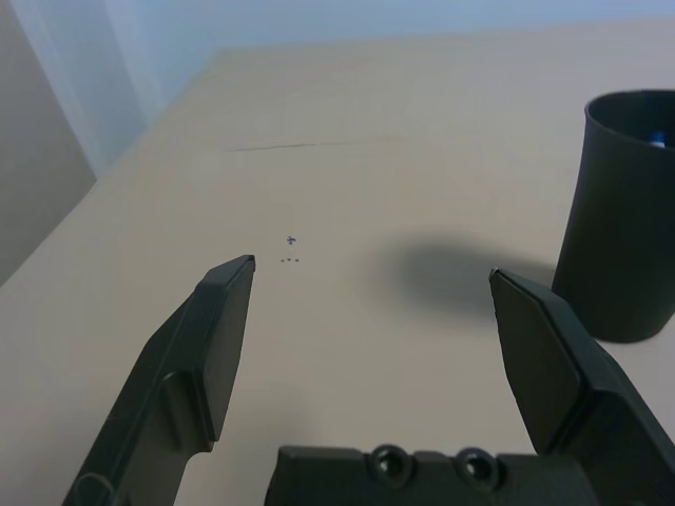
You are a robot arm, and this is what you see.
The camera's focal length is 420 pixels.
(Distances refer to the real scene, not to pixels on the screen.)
The spot at pixel x=289, y=256 and the spot at pixel x=423, y=462 are 27.6 centimeters apart.
Measured in 3D, the distance from the spot at pixel x=346, y=252 to the spot at pixel x=517, y=342 is 22.6 centimeters.
Measured from the camera, the spot at pixel x=423, y=462 is 5.9 centimeters away.
